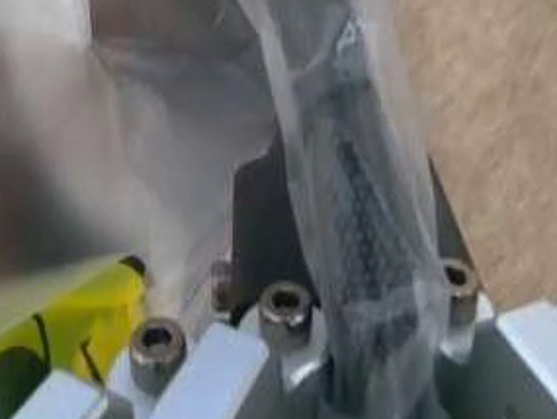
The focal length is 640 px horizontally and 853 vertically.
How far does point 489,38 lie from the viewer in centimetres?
40.5

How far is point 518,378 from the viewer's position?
0.274 feet

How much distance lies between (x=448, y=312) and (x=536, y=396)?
0.02 m

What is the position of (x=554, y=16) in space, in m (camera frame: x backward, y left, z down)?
(-0.400, -0.174, -0.091)

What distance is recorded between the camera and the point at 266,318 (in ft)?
0.32

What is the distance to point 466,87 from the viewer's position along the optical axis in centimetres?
40.2

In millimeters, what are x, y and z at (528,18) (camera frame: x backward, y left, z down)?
(-403, -159, -91)

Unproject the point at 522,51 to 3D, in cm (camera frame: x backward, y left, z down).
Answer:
(-39.9, -15.3, -7.4)

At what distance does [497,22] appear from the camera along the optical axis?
0.41 meters

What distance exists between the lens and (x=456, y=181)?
0.39m

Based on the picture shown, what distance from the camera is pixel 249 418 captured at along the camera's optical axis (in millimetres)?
80

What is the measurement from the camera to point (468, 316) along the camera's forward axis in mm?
97

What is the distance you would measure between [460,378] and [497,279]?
0.968ft

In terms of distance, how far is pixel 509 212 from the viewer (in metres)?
0.38
